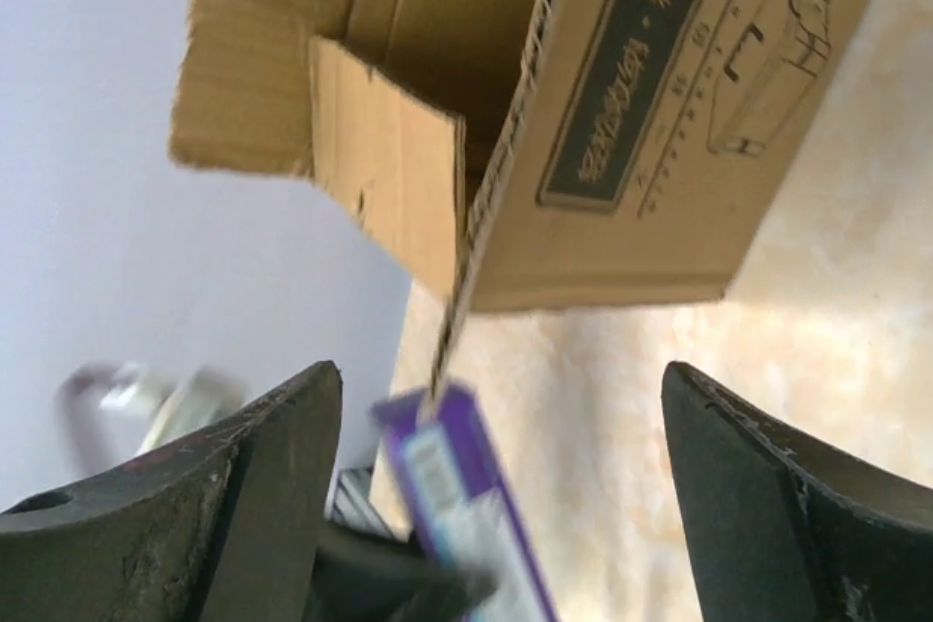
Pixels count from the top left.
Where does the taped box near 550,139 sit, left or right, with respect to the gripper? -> Right
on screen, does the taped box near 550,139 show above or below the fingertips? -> Above
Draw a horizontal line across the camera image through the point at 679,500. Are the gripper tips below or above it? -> Above
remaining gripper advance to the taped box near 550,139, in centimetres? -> 10.4cm
